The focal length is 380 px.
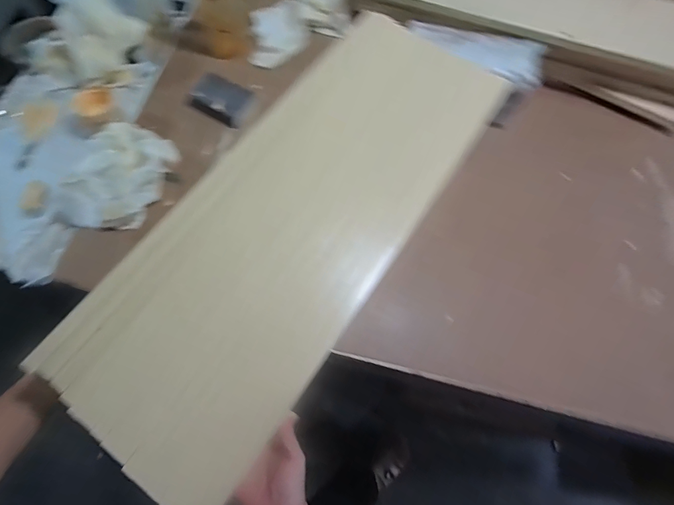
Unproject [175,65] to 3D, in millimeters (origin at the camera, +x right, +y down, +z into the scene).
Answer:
(-317, -361, 715)

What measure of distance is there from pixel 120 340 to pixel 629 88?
0.917 meters

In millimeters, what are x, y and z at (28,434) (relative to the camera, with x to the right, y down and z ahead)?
(-333, 196, 367)

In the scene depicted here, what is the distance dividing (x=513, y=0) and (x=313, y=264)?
613 mm

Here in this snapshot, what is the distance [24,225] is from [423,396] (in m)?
1.139

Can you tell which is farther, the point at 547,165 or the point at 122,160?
the point at 547,165

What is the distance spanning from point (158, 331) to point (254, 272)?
0.378 ft

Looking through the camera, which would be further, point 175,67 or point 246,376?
point 175,67

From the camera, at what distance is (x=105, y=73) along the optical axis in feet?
2.264

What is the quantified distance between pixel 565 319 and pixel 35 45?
107.0cm

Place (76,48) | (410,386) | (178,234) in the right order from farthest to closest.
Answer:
(410,386), (76,48), (178,234)

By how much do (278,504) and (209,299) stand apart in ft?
0.803

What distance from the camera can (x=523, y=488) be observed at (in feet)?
4.310

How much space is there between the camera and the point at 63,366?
337 millimetres

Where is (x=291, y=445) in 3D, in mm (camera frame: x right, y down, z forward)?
(-56, 230, 439)

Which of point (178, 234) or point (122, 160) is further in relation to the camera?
point (122, 160)

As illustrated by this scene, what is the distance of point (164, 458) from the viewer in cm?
32.2

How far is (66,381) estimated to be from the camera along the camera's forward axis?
1.096ft

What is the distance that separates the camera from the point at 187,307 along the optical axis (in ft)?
1.252

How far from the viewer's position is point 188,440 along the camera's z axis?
333mm

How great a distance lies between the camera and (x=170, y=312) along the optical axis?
1.236 feet

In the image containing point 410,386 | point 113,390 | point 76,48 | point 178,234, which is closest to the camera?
point 113,390

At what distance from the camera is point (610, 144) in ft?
2.465
